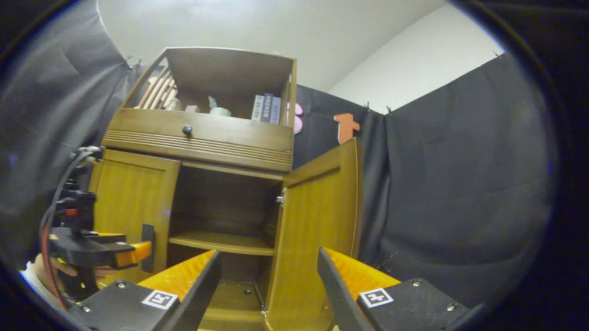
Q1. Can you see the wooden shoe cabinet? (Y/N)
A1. Y

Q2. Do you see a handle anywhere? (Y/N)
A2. Y

